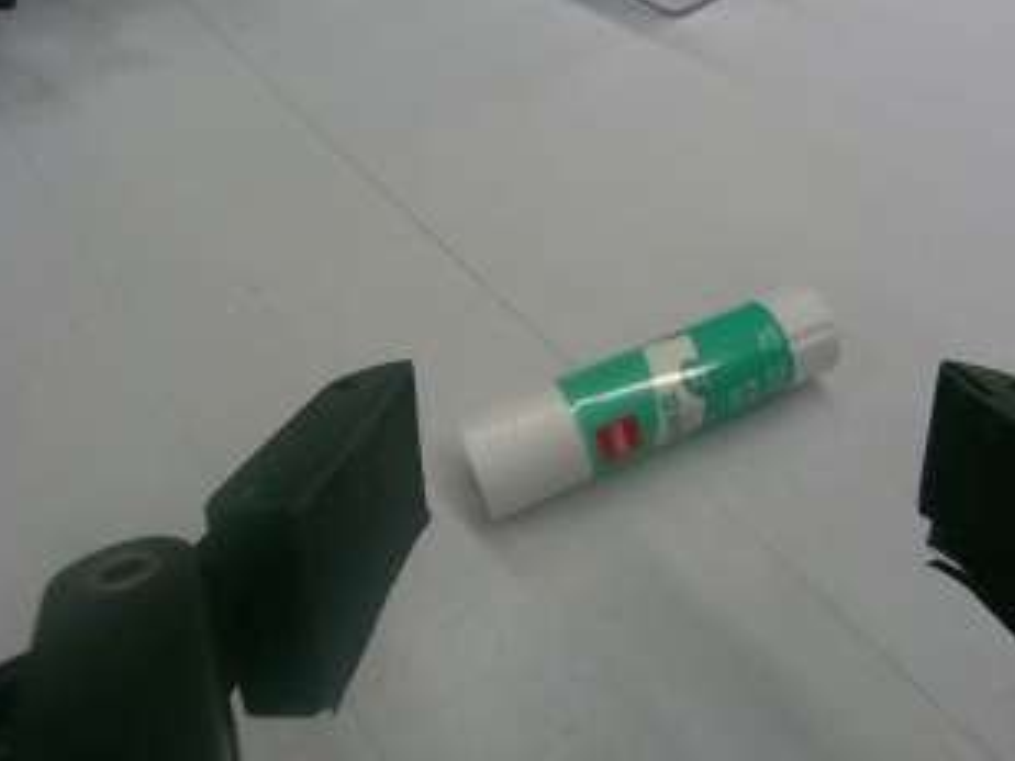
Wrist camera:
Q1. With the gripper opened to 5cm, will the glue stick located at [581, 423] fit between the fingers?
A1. yes

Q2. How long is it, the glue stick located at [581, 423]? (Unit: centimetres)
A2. about 9.5cm

